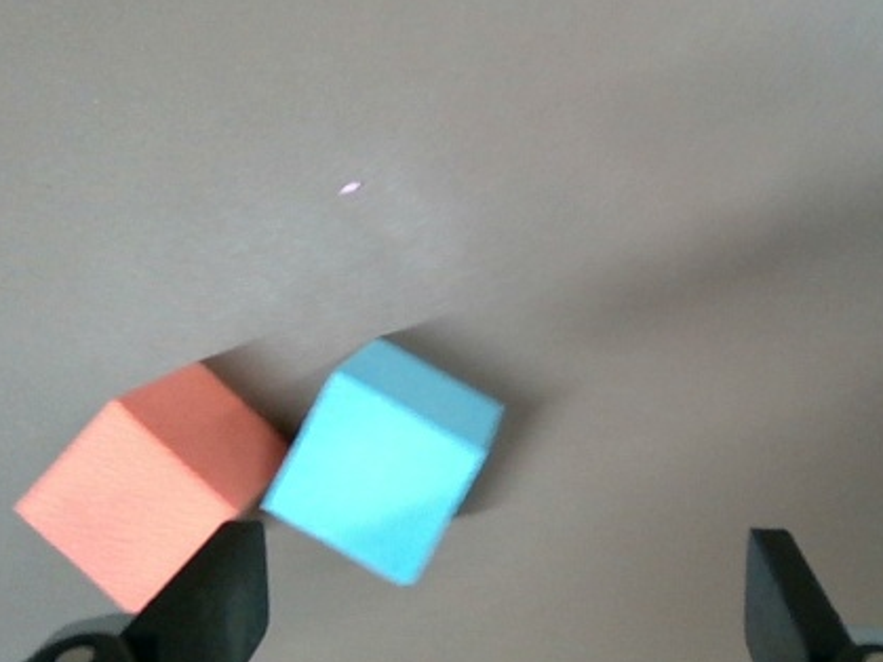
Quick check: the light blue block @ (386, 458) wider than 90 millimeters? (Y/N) N.
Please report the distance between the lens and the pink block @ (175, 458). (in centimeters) 29.5 centimeters.
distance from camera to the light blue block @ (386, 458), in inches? 11.5 inches.
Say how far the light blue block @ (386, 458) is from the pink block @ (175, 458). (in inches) 3.0 inches.
